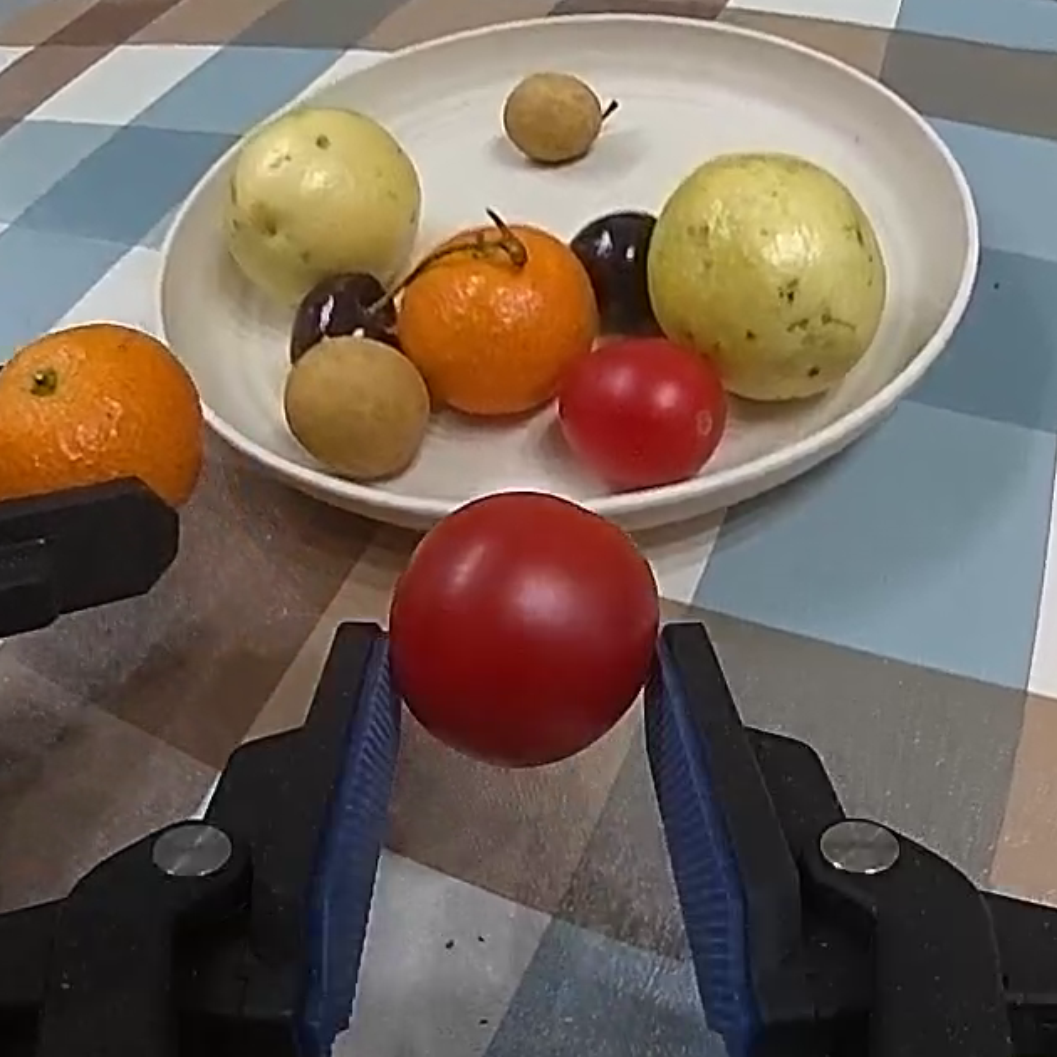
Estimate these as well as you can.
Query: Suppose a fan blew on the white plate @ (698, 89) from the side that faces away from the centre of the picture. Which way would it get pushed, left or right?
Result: left
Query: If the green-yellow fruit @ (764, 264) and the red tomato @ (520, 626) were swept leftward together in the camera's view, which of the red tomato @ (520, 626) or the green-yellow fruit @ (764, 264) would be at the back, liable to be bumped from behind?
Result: the green-yellow fruit
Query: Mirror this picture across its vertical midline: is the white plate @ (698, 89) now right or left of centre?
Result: left
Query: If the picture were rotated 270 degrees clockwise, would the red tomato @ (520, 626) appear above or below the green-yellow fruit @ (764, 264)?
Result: below
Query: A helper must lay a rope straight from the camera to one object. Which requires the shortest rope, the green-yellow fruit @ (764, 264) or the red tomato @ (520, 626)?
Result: the red tomato
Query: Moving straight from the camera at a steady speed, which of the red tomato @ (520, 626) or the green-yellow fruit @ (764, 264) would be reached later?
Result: the green-yellow fruit
